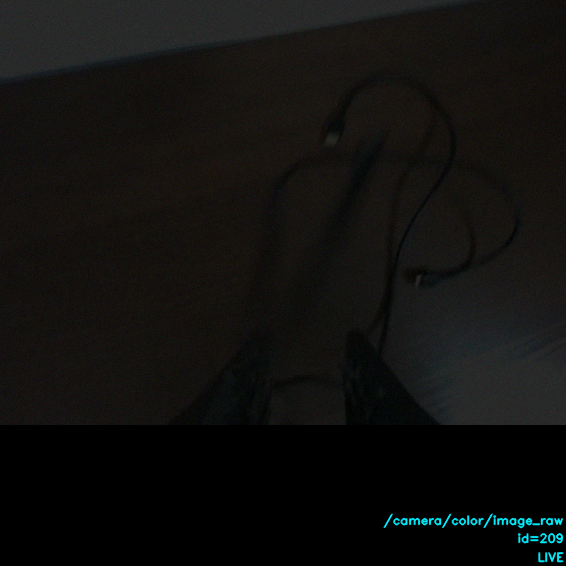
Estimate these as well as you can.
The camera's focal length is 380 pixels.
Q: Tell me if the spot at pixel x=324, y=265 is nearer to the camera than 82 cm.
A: yes
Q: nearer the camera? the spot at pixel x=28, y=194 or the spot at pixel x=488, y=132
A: spot at pixel x=28, y=194
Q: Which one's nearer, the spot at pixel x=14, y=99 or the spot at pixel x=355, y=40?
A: spot at pixel x=14, y=99
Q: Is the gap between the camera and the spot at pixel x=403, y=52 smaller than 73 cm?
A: yes
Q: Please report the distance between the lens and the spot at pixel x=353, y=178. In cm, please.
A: 39.2
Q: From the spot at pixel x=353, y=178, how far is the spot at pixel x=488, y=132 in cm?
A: 18.1
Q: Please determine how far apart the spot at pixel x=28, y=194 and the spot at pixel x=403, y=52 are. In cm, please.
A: 40.4
